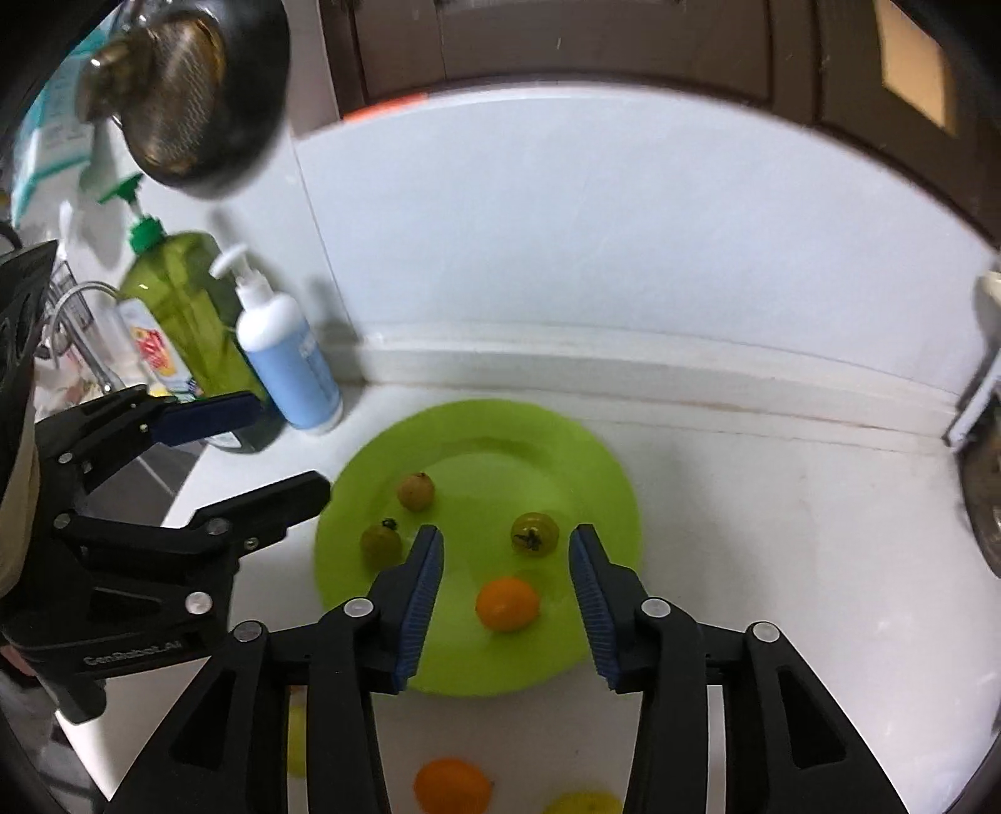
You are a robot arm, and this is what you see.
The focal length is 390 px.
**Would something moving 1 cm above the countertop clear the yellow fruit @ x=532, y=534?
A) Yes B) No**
B

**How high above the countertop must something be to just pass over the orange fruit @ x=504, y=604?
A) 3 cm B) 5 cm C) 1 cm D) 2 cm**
A

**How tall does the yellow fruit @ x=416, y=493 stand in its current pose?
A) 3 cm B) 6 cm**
A

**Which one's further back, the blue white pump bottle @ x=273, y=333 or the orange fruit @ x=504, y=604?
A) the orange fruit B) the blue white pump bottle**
B

